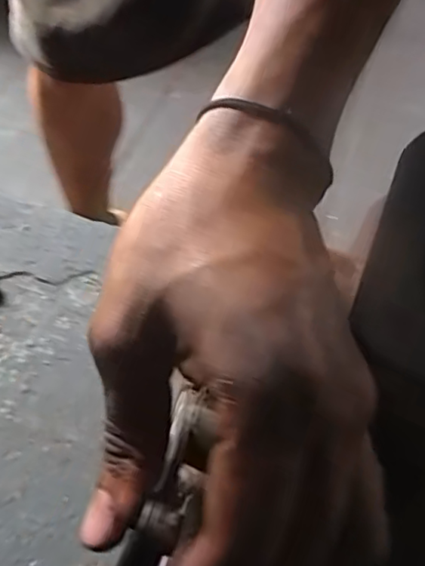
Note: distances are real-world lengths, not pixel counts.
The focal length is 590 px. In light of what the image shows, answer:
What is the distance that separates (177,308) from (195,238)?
0.021 meters

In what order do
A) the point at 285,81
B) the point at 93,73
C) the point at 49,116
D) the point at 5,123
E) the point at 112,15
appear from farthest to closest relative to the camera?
the point at 5,123 → the point at 49,116 → the point at 93,73 → the point at 112,15 → the point at 285,81

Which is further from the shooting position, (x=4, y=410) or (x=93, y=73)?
(x=93, y=73)

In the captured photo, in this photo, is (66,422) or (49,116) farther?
(49,116)

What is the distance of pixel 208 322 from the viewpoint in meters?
0.160

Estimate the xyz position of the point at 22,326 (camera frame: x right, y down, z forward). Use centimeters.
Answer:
(-15.8, 3.5, 48.2)

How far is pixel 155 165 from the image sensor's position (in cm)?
136.5

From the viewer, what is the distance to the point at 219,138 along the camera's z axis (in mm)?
194

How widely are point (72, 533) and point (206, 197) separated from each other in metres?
0.297

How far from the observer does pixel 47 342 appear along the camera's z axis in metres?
0.478

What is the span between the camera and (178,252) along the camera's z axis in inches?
6.82

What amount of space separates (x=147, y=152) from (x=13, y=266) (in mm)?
894

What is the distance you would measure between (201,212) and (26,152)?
112.6 centimetres

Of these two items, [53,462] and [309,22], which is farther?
[53,462]

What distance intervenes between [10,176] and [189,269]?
1111mm

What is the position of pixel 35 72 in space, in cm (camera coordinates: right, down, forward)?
(-20.0, -23.8, 62.0)

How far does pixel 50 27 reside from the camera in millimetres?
512

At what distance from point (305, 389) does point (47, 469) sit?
31.9 centimetres

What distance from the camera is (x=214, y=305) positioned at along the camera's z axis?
0.161 m

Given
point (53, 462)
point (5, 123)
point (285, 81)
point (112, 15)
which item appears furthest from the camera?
point (5, 123)

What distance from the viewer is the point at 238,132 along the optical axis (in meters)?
0.194

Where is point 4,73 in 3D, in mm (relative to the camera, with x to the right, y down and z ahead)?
(-517, -519, 1356)

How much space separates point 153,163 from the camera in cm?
136.6
